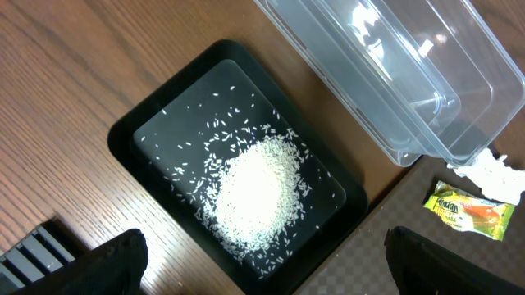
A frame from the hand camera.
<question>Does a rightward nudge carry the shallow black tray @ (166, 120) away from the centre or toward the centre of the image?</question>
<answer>toward the centre</answer>
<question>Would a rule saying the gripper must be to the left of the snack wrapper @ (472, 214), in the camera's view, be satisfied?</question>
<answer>yes</answer>
